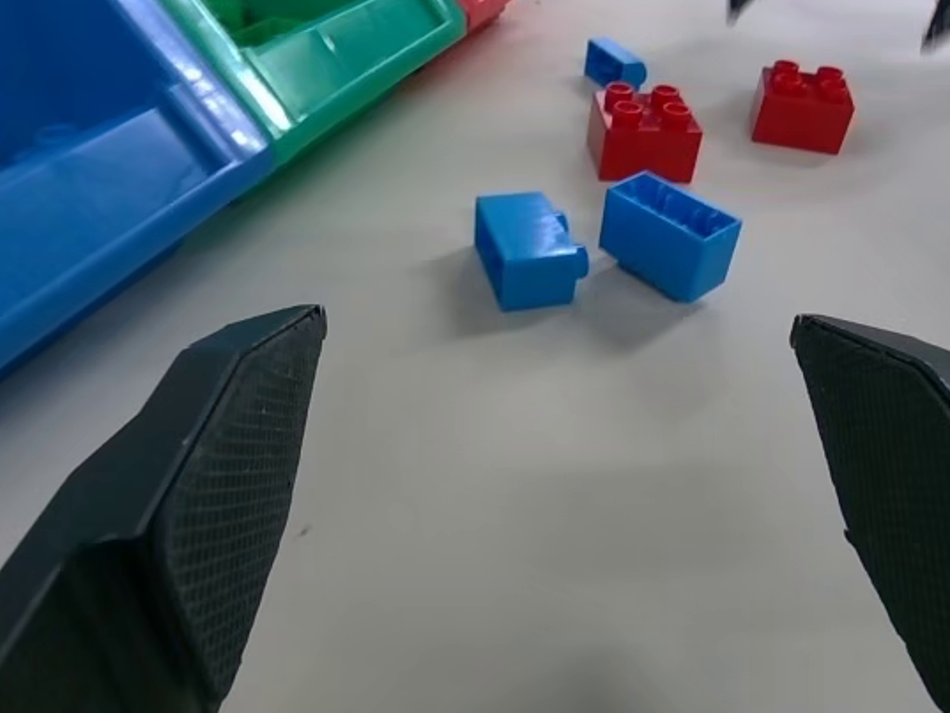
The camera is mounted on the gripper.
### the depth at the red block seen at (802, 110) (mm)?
252 millimeters

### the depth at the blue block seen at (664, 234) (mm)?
177 millimeters

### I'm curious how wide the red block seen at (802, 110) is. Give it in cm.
3.4 centimeters

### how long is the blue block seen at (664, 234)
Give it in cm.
3.6 centimeters

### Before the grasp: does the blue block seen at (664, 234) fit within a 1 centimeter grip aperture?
no

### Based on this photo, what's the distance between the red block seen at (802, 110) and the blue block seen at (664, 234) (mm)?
113 millimeters

